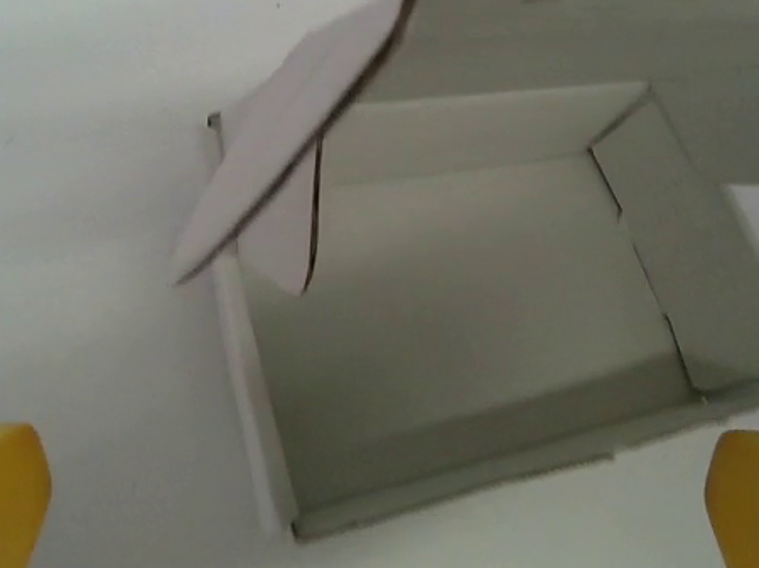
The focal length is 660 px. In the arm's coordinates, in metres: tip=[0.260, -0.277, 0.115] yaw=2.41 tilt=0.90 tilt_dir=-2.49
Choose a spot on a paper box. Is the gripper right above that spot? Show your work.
Paper box: pixel (461, 319)
Spot straight below the gripper: (308, 486)
Offset right in the picture ≈ 0.047 m
Offset up in the picture ≈ 0.051 m
Picture right, in the arm's axes = (cos(yaw), sin(yaw)) = (cos(2.41), sin(2.41)) = (-0.744, 0.668)
Picture up, in the arm's axes = (-sin(yaw), cos(yaw)) = (-0.668, -0.744)
Move = offset right × picture right + offset up × picture up = 0.047 × (-0.744, 0.668) + 0.051 × (-0.668, -0.744) = (-0.069, -0.007) m
Goal = tip + move = (0.260, -0.277) + (-0.069, -0.007) = (0.191, -0.284) m
Distance to move = √((-0.069)² + (-0.007)²) = 0.069 m
Lined up (within 0.02 m)? 0.069 ≥ 0.02, so no
